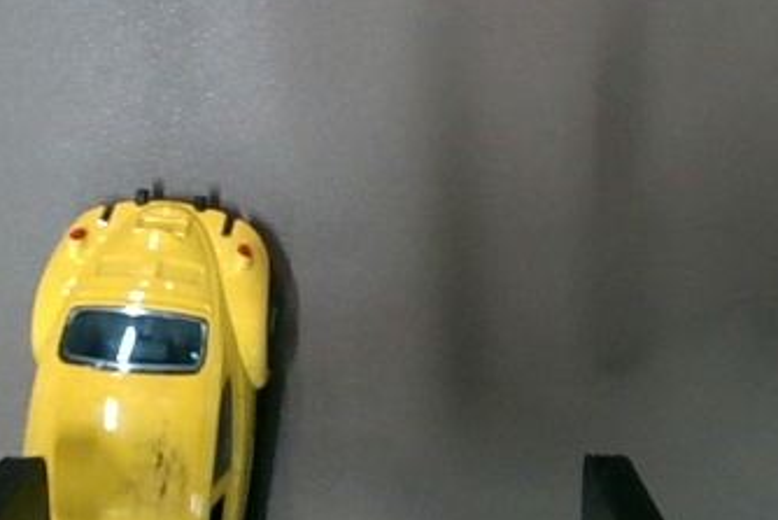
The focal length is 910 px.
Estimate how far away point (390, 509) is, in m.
0.196
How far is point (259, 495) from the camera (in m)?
0.195
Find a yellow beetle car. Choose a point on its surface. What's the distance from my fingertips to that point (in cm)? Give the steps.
Where the fingertips would meet: at (318, 472), depth ≈ 16.4 cm
Yellow beetle car: at (152, 294), depth ≈ 16.1 cm
Ahead = object depth - fingertip depth = 16.1 - 16.4 = -0.3 cm
Right of the fingertips ≈ -2.9 cm
Down from the fingertips ≈ -3.3 cm
Total distance = √(ahead² + right² + down²) = √((-0.3)² + (-2.9)² + (-3.3)²) = 4.4 cm
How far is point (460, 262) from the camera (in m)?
0.190
